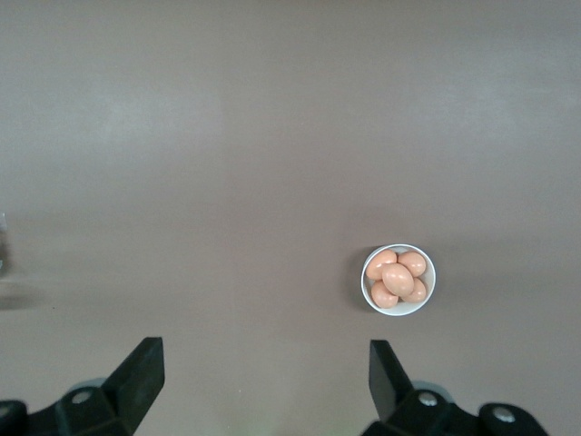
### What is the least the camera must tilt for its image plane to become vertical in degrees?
81°

